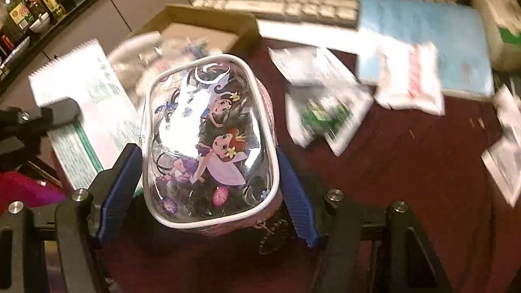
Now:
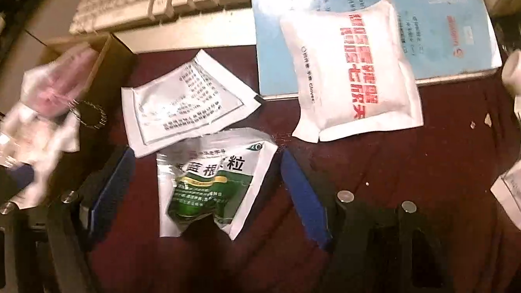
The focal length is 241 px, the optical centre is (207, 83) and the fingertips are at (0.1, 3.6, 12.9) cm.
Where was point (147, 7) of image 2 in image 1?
[281, 7]
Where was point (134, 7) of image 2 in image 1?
[269, 4]
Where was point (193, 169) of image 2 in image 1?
[317, 103]
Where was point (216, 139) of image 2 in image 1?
[331, 92]
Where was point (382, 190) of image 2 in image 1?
[417, 140]
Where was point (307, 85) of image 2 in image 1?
[385, 77]
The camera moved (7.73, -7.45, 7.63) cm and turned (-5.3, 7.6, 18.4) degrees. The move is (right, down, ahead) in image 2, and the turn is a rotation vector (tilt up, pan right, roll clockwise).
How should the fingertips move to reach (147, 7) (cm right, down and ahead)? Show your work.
Same point in image 1: (281, 7)
Lens distortion: too large to triangulate
Depth by eye: about 22.1 cm
Right of the camera: about -5.9 cm
Down from the camera: about -7.4 cm
From the fingertips = (right, down, depth) - fingertips = (-5.9, -7.4, 22.1) - (0.1, 3.6, 12.9) = (-6.0, -11.0, 9.2) cm
Between the fingers? no
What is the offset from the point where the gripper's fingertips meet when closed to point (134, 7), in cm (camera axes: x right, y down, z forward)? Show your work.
Same point in image 1: (269, 4)
Lens distortion: too large to triangulate
Depth by eye: about 23.3 cm
Right of the camera: about -7.6 cm
Down from the camera: about -7.9 cm
From the fingertips = (right, down, depth) - fingertips = (-7.6, -7.9, 23.3) - (0.1, 3.6, 12.9) = (-7.7, -11.5, 10.4) cm
Between the fingers? no
